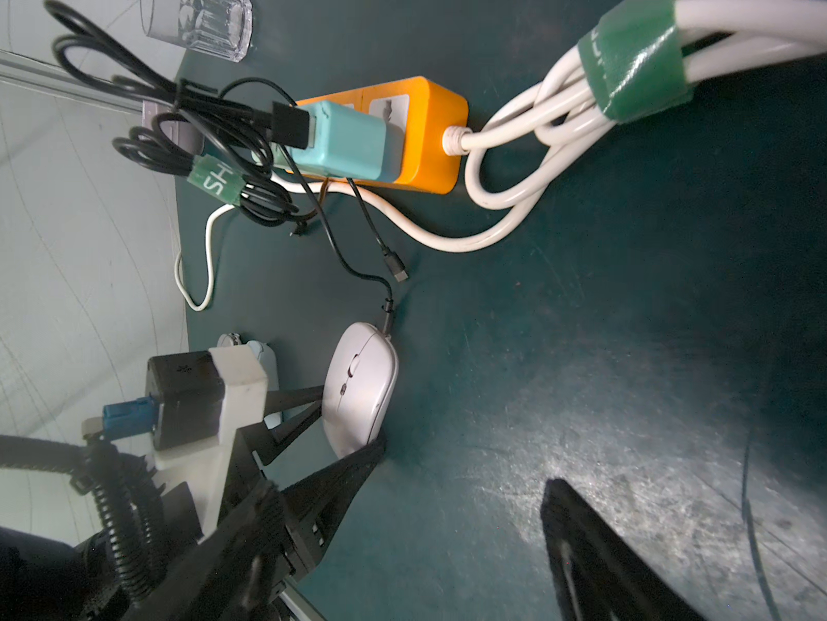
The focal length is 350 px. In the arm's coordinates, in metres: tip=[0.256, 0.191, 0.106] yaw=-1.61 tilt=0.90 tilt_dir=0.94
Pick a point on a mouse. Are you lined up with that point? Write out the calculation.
Mouse: at (360, 371)
Where the gripper would land if it went straight down: (562, 418)
Offset right in the picture ≈ -0.134 m
Offset up in the picture ≈ 0.003 m
Picture right, in the arm's axes = (cos(yaw), sin(yaw)) = (cos(-1.61), sin(-1.61)) = (-0.039, -0.999)
Picture up, in the arm's axes = (-sin(yaw), cos(yaw)) = (0.999, -0.039)
Move = offset right × picture right + offset up × picture up = -0.134 × (-0.039, -0.999) + 0.003 × (0.999, -0.039) = (0.008, 0.134) m
Goal = tip + move = (0.256, 0.191) + (0.008, 0.134) = (0.264, 0.325) m
Length of the move = √(0.008² + 0.134²) = 0.134 m
Lined up (within 0.02 m)? 0.134 ≥ 0.02, so no
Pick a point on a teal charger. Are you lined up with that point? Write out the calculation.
Teal charger: at (345, 141)
Where the gripper would land if it went straight down: (562, 418)
Offset right in the picture ≈ -0.069 m
Offset up in the picture ≈ 0.119 m
Picture right, in the arm's axes = (cos(yaw), sin(yaw)) = (cos(-1.61), sin(-1.61)) = (-0.039, -0.999)
Picture up, in the arm's axes = (-sin(yaw), cos(yaw)) = (0.999, -0.039)
Move = offset right × picture right + offset up × picture up = -0.069 × (-0.039, -0.999) + 0.119 × (0.999, -0.039) = (0.122, 0.064) m
Goal = tip + move = (0.256, 0.191) + (0.122, 0.064) = (0.378, 0.255) m
Length of the move = √(0.122² + 0.064²) = 0.138 m
Lined up (within 0.02 m)? 0.138 ≥ 0.02, so no
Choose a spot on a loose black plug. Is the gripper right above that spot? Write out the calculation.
Loose black plug: at (396, 265)
Where the gripper would land if it went straight down: (562, 418)
Offset right in the picture ≈ -0.102 m
Offset up in the picture ≈ 0.072 m
Picture right, in the arm's axes = (cos(yaw), sin(yaw)) = (cos(-1.61), sin(-1.61)) = (-0.039, -0.999)
Picture up, in the arm's axes = (-sin(yaw), cos(yaw)) = (0.999, -0.039)
Move = offset right × picture right + offset up × picture up = -0.102 × (-0.039, -0.999) + 0.072 × (0.999, -0.039) = (0.076, 0.099) m
Goal = tip + move = (0.256, 0.191) + (0.076, 0.099) = (0.332, 0.290) m
Length of the move = √(0.076² + 0.099²) = 0.125 m
Lined up (within 0.02 m)? 0.125 ≥ 0.02, so no
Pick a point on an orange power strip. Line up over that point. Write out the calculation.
Orange power strip: at (430, 135)
Where the gripper would land if it went straight down: (562, 418)
Offset right in the picture ≈ -0.054 m
Offset up in the picture ≈ 0.130 m
Picture right, in the arm's axes = (cos(yaw), sin(yaw)) = (cos(-1.61), sin(-1.61)) = (-0.039, -0.999)
Picture up, in the arm's axes = (-sin(yaw), cos(yaw)) = (0.999, -0.039)
Move = offset right × picture right + offset up × picture up = -0.054 × (-0.039, -0.999) + 0.130 × (0.999, -0.039) = (0.132, 0.049) m
Goal = tip + move = (0.256, 0.191) + (0.132, 0.049) = (0.388, 0.240) m
Length of the move = √(0.132² + 0.049²) = 0.141 m
Already lined up (within 0.02 m)? 0.141 ≥ 0.02, so no
